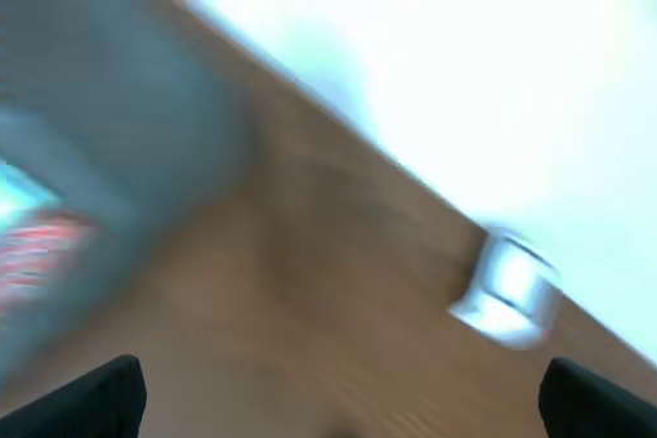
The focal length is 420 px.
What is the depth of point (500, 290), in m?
0.56
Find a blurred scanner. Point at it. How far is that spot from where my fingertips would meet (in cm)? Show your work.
Where the fingertips would meet: at (334, 380), depth ≈ 9.5 cm
Blurred scanner: at (510, 286), depth ≈ 56.5 cm
Ahead = object depth - fingertip depth = 56.5 - 9.5 = 47.0 cm
Right of the fingertips ≈ 23.3 cm
Down from the fingertips ≈ 4.0 cm
Distance = √(ahead² + right² + down²) = √(47.0² + 23.3² + 4.0²) = 52.6 cm
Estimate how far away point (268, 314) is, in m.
0.49
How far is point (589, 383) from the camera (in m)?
0.08
